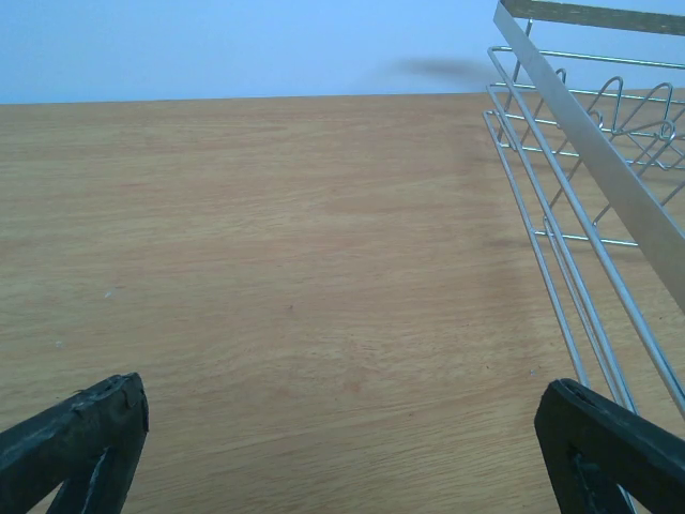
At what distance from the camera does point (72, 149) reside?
1.083ft

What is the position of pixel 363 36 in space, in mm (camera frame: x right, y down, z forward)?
(23, -209, 401)

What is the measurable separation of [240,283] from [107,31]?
0.27 metres

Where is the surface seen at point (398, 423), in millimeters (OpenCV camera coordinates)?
(27, 77, 189)

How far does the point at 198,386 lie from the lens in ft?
0.64

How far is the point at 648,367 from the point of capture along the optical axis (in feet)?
0.72

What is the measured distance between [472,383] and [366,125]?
10.47 inches

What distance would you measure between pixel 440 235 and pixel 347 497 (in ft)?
0.58

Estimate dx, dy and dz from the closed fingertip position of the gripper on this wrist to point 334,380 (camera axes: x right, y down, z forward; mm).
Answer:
(-3, 28, 107)

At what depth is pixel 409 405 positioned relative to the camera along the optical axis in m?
0.20

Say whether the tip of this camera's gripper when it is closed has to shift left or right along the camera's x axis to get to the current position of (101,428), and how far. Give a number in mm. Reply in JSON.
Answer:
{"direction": "left", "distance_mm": 46}

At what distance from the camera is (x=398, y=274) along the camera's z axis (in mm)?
258

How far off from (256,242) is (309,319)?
0.07 meters

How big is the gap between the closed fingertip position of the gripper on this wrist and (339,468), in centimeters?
9.6

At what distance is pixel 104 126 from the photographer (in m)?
0.36

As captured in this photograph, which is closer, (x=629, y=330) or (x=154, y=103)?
(x=629, y=330)

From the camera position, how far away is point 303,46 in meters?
0.40

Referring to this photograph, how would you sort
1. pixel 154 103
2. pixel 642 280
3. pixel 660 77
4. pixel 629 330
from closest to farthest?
pixel 629 330
pixel 642 280
pixel 154 103
pixel 660 77

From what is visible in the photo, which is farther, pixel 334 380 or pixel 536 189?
pixel 536 189

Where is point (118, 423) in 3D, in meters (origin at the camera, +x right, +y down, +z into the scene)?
(-0.045, 0.034, 0.084)

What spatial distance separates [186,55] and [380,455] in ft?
1.21

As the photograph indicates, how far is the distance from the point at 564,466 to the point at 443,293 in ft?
0.55

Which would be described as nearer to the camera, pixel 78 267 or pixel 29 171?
pixel 78 267

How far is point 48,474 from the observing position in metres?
0.07

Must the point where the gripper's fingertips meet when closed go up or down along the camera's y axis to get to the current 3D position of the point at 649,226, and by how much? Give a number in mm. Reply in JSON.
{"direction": "up", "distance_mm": 42}

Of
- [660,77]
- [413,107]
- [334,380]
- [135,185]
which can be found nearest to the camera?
[334,380]

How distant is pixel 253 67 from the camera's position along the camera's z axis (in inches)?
15.73
